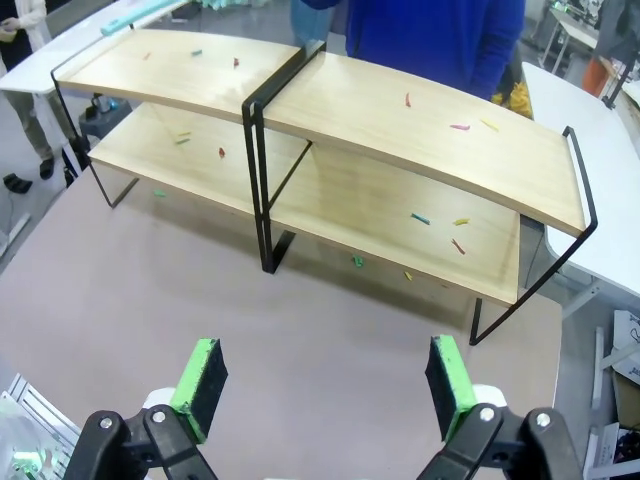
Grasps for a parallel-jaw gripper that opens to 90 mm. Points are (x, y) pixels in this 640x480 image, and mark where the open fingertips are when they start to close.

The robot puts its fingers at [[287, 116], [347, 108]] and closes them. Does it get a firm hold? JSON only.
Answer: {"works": false, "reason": "misses"}

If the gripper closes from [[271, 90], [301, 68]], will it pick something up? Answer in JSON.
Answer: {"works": false, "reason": "too_narrow"}

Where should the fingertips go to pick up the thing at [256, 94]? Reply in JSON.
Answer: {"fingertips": [[264, 73], [311, 85]]}

